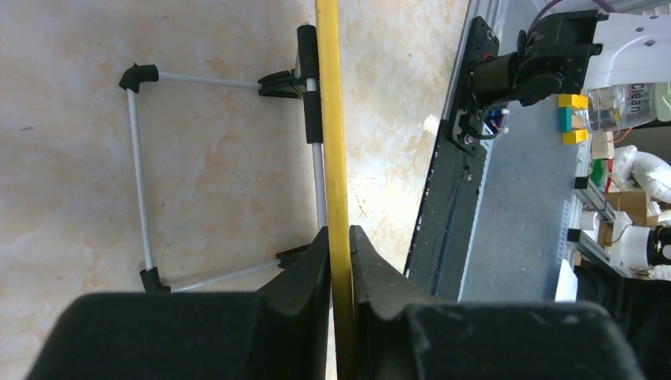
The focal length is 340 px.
Relative to the camera, the point at <491, 40> sits at a depth of 51.9 centimetres.
Relative to the camera, the point at <599, 153> sits at a depth of 147.6 centimetres.
Relative to the camera, the point at <295, 224> sits at a depth of 31.1 centimetres.
Relative to the camera, the point at <85, 265> sits at a depth of 21.2 centimetres.
Relative to the camera, the point at <548, 122> sits at a depth of 68.2 centimetres.
Relative to the camera, the point at <479, 76> sits at a depth of 46.0 centimetres.
